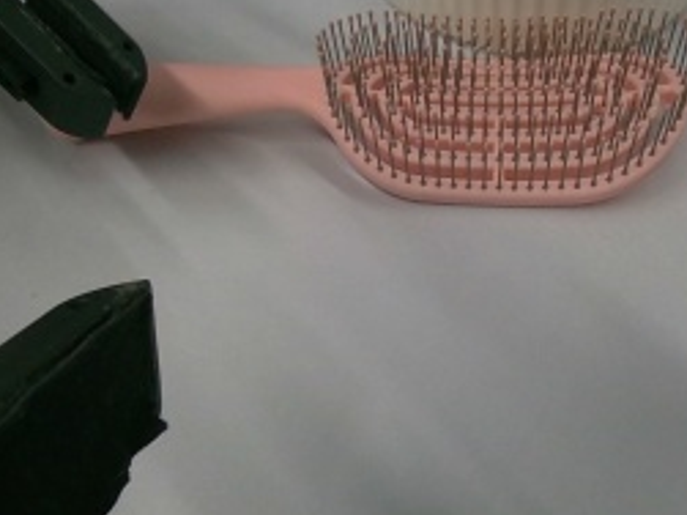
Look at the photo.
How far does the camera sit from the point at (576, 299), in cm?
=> 16.5 centimetres
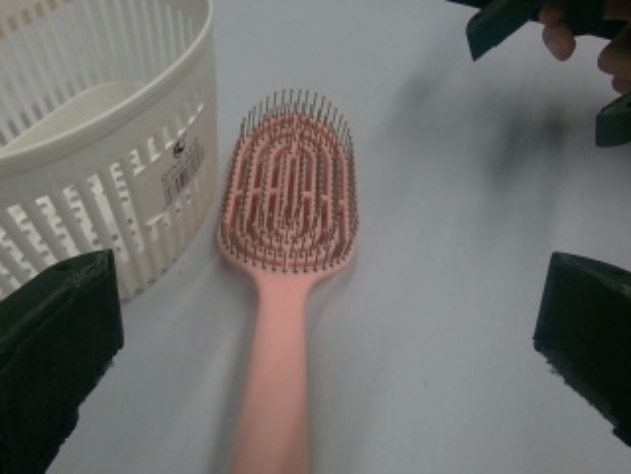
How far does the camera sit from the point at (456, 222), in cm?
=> 25.7 centimetres
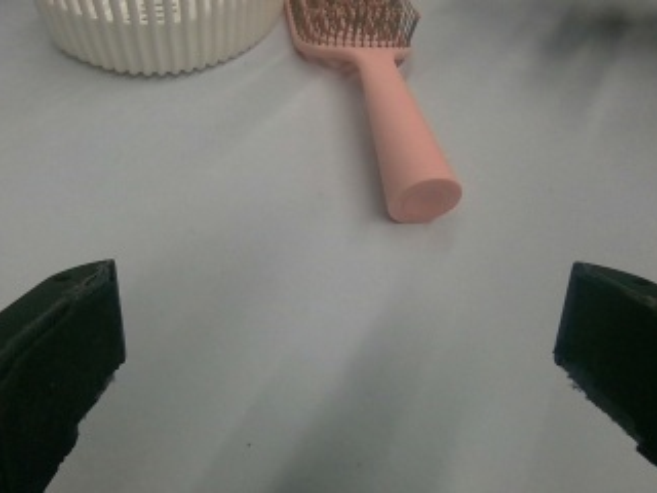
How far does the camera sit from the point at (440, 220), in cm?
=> 20.8 centimetres
